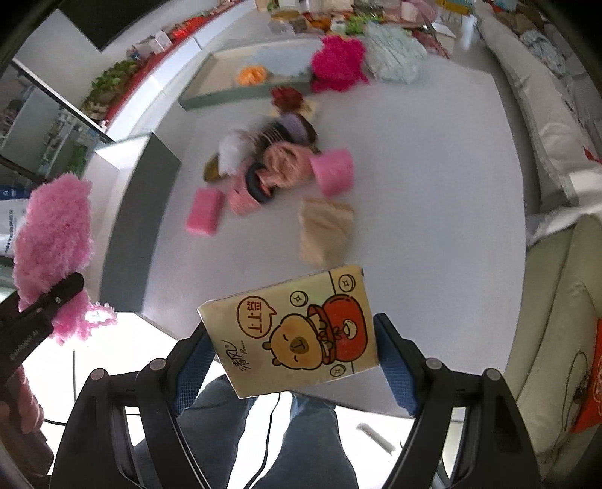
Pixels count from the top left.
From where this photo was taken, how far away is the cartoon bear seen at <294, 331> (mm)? Around 94 millimeters
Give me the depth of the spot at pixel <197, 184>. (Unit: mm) Around 352 millimeters
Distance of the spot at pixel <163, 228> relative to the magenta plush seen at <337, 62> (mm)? Around 412 millimeters
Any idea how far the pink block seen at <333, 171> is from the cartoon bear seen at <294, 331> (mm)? Around 212 millimeters
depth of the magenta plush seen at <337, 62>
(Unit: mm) Around 285 millimeters
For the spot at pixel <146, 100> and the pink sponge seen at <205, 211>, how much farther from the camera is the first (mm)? Around 891 millimeters
